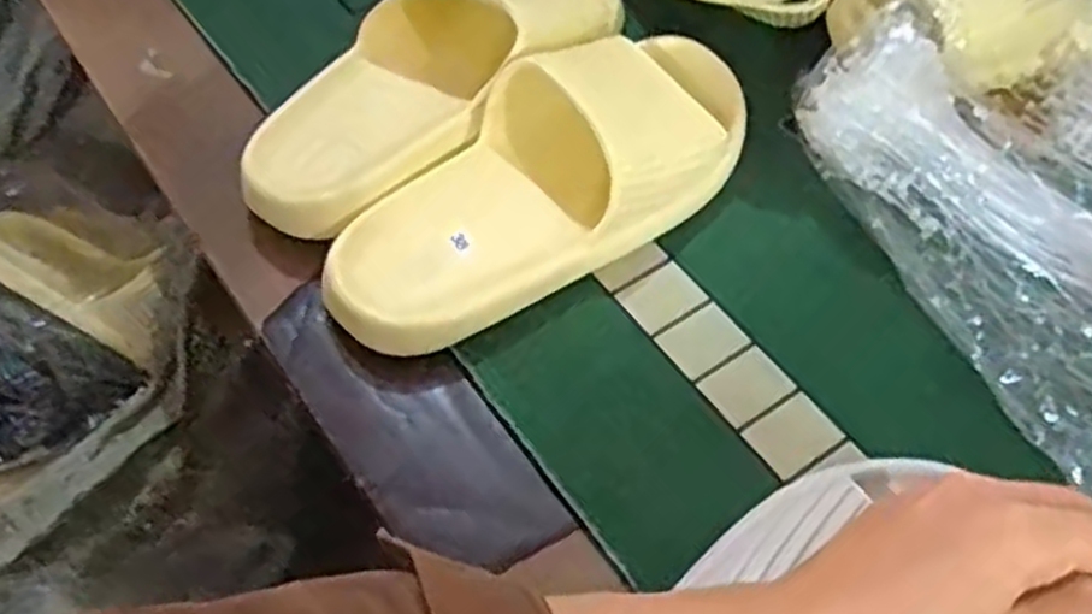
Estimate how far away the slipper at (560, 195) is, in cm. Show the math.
Edge pixels: (323, 294), (737, 78)
Real span across the view: about 23.2 cm
Span in the image = sqrt((737 - 323)^2 + (294 - 78)^2) = 467 px
Focal length: about 940 px
Depth = focal length * real span / span in the image = 940 * 23.2 / 467 = 46.7 cm
